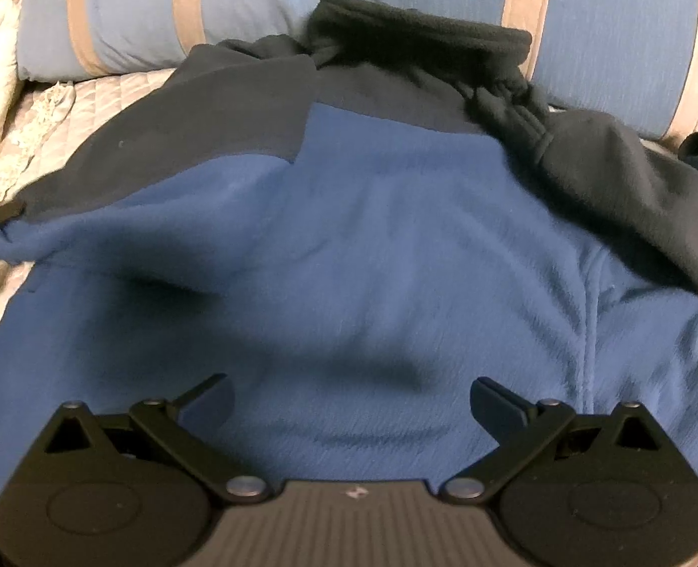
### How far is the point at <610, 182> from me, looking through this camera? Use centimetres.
The camera is 22 centimetres from the point at <610, 182>.

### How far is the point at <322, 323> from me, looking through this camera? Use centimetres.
The camera is 21 centimetres from the point at <322, 323>.

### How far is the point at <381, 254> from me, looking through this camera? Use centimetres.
The camera is 24 centimetres from the point at <381, 254>.

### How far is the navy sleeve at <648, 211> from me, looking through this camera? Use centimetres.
The camera is 20 centimetres from the navy sleeve at <648, 211>.

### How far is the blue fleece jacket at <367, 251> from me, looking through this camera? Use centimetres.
The camera is 24 centimetres from the blue fleece jacket at <367, 251>.

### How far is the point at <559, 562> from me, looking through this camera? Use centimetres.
The camera is 3 centimetres from the point at <559, 562>.

